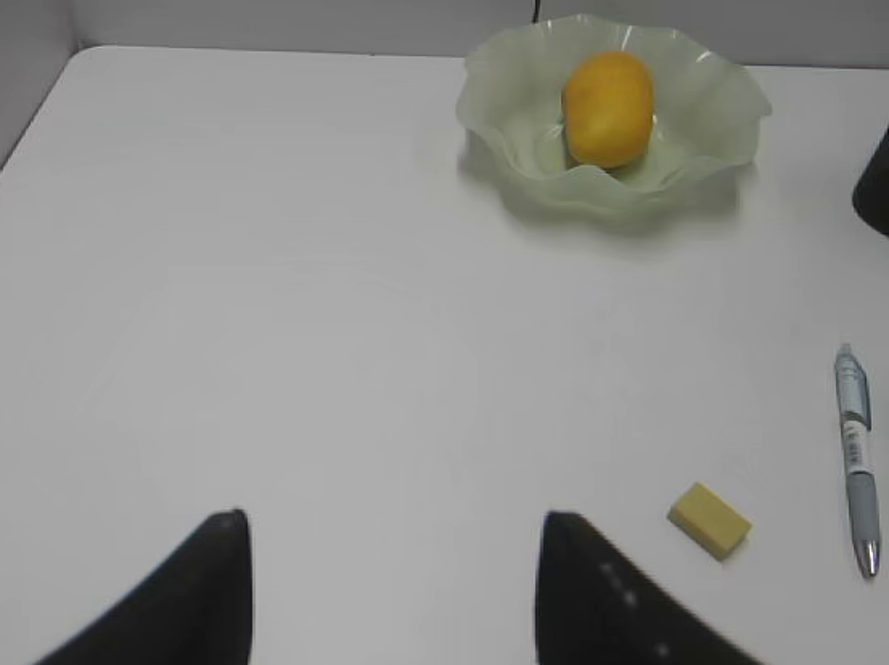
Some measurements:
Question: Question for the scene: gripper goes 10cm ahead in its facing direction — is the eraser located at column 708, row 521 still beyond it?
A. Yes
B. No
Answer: A

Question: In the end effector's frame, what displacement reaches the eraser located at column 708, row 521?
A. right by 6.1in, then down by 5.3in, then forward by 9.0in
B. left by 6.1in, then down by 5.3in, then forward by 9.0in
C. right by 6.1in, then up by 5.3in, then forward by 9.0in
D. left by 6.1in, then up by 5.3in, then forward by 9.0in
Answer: A

